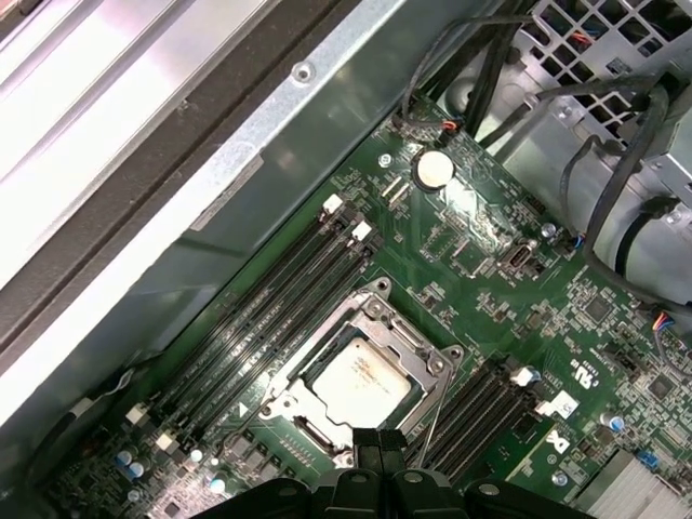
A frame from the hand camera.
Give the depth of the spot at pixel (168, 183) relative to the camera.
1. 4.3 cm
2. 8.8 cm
2. 8.8 cm

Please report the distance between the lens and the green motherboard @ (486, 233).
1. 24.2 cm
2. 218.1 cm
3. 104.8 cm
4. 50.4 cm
1. 24.2 cm

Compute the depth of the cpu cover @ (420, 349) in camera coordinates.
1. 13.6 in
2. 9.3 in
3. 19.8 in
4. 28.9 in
2. 9.3 in

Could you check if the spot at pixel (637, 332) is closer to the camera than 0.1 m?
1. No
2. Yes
1. No

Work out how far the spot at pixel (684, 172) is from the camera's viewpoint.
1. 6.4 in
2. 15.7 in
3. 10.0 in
1. 6.4 in

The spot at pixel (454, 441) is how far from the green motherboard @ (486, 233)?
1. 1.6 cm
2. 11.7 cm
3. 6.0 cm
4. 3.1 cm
2. 11.7 cm

